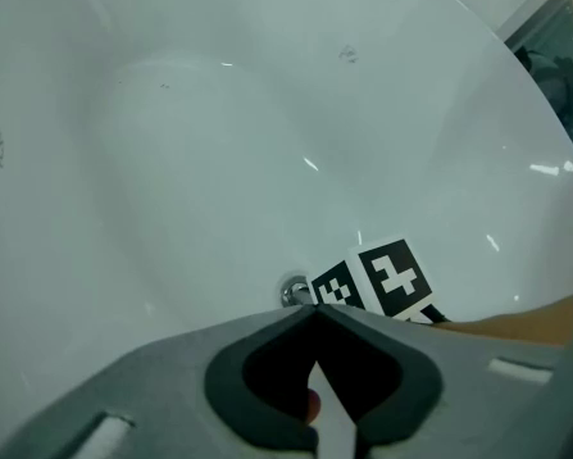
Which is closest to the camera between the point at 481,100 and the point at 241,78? point at 481,100
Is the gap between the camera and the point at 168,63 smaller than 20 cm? Nope.
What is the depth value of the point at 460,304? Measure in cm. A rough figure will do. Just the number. 26
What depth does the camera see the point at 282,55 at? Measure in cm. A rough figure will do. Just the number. 37
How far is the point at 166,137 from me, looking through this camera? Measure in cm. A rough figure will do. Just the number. 35
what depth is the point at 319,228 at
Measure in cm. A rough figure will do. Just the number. 39
